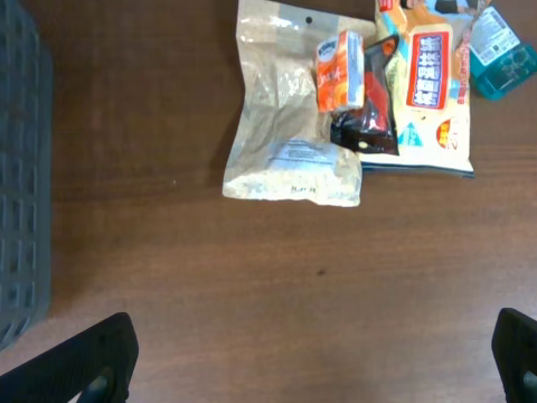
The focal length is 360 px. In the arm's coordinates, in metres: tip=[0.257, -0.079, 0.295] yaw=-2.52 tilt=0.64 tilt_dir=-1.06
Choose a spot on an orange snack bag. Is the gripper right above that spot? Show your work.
Orange snack bag: pixel (340, 50)
Going straight down, the gripper lands at: (293, 282)
Gap right in the image ≈ 0.041 m
Gap up in the image ≈ 0.232 m
Image right, in the arm's axes = (cos(yaw), sin(yaw)) = (cos(-2.52), sin(-2.52)) = (-0.813, -0.582)
Image up, in the arm's axes = (-sin(yaw), cos(yaw)) = (0.582, -0.813)
Move = gap right × image right + gap up × image up = 0.041 × (-0.813, -0.582) + 0.232 × (0.582, -0.813) = (0.102, -0.212) m
New position = tip + move = (0.257, -0.079) + (0.102, -0.212) = (0.359, -0.291) m
Length of the move = √(0.102² + (-0.212)²) = 0.235 m
Lined up (within 0.02 m)? 0.235 ≥ 0.02, so no
